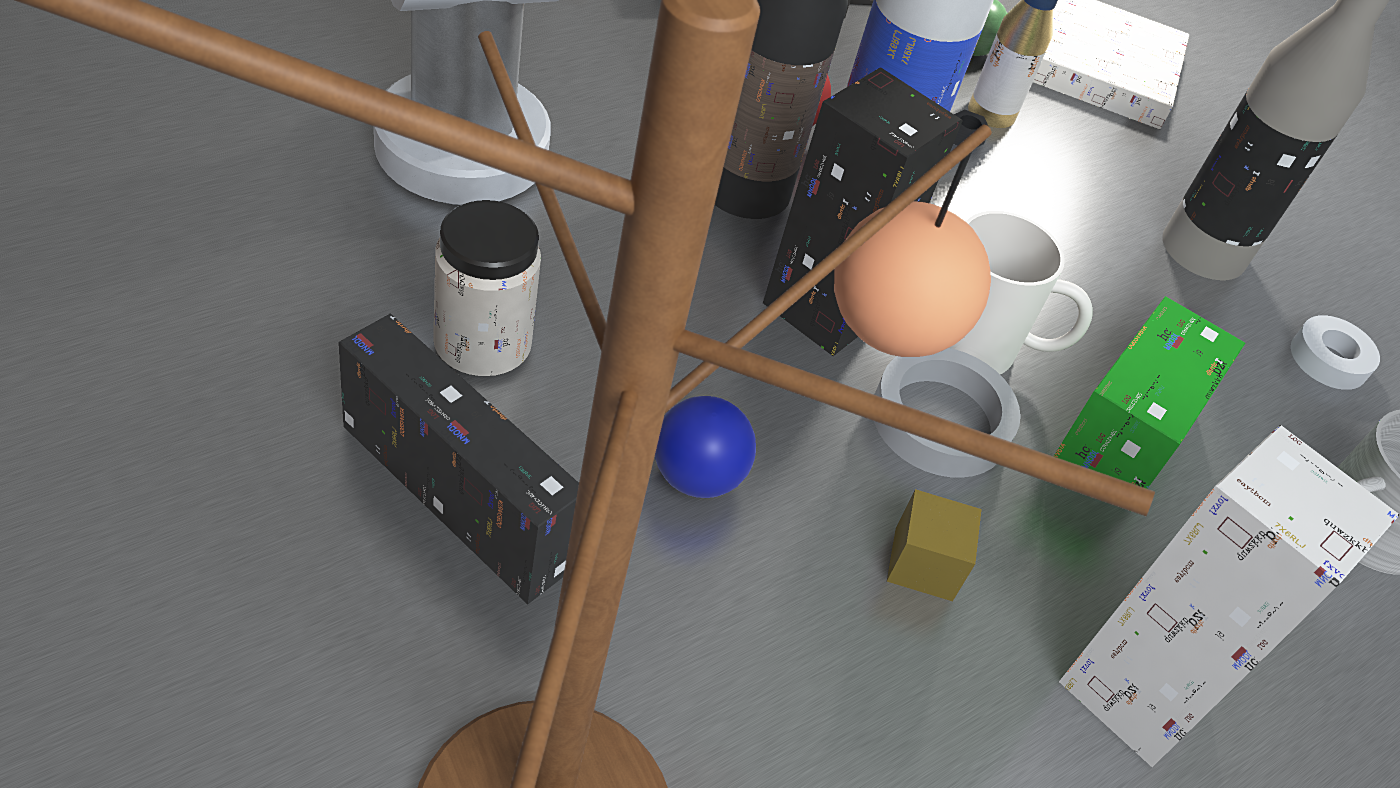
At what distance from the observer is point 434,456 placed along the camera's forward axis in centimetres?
76.3

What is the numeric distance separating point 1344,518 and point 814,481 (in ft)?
1.106

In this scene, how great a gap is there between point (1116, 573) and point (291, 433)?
21.93 inches

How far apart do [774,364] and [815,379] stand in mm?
13

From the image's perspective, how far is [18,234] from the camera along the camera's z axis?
2.948ft

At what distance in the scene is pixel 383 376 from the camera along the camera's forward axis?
76.5 cm

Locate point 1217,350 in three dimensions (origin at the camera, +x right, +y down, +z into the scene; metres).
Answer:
(0.370, -0.031, 0.916)

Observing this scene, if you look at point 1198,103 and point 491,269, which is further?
point 1198,103

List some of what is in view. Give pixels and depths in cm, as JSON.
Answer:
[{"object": "ball", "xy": [705, 447], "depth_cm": 80.4}]

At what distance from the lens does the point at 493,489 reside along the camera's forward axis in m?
0.730

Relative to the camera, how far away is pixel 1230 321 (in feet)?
3.490

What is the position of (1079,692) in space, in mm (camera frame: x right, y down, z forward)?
(236, 185, 796)

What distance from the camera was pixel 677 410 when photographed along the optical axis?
823mm

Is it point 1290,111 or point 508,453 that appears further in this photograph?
point 1290,111

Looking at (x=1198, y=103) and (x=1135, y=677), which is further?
(x=1198, y=103)

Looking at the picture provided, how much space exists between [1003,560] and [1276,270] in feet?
1.482

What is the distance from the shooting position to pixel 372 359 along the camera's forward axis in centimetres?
77.2

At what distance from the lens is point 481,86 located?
94.4 cm
